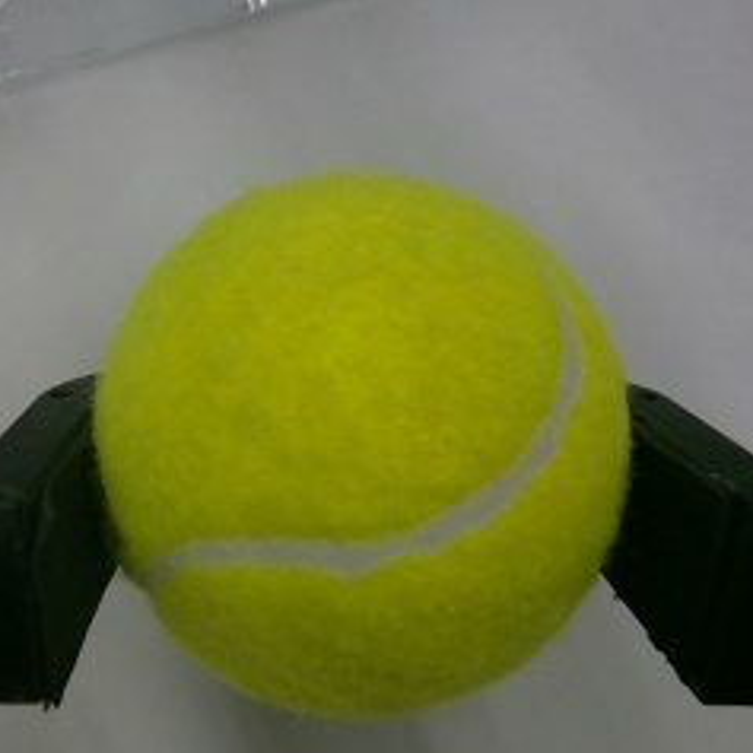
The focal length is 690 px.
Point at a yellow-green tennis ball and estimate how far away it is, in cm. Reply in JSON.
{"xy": [360, 386], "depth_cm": 6.5}
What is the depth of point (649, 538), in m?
0.082
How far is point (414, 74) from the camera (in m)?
0.166
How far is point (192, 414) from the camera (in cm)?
6.9
